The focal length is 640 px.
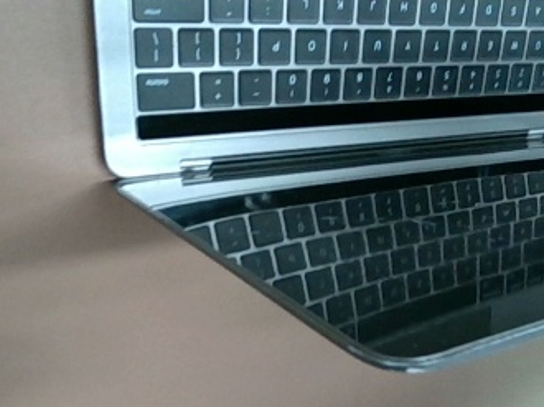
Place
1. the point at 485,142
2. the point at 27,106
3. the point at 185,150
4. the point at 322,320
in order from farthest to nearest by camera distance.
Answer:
the point at 485,142, the point at 185,150, the point at 27,106, the point at 322,320

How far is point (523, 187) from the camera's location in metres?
0.27

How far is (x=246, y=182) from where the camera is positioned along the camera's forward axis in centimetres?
28.6

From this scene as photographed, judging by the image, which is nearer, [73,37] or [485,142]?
[73,37]

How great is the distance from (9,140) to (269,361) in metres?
0.19

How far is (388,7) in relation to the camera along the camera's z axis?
0.32 metres

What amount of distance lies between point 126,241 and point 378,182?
0.12 metres

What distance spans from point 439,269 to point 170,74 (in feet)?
0.51

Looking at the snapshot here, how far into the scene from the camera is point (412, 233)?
0.698 ft

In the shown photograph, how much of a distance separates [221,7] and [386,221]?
12.5 centimetres

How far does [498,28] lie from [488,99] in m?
0.04

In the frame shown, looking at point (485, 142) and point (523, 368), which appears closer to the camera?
point (485, 142)

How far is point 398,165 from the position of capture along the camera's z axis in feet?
1.04

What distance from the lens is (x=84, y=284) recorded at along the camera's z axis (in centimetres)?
29.8

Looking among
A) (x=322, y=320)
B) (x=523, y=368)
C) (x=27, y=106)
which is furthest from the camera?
(x=523, y=368)

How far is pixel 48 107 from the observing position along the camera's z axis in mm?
269

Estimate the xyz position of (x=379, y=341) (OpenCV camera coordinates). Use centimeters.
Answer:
(2.4, 3.1, 13.9)

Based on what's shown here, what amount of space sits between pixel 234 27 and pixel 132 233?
105 millimetres

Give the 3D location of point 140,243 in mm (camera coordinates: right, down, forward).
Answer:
(-63, 19, 305)

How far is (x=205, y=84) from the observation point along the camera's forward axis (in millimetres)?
291

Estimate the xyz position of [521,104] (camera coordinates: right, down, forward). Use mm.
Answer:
(148, -58, 381)

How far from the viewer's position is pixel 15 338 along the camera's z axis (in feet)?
0.95

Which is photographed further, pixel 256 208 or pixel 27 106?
pixel 27 106
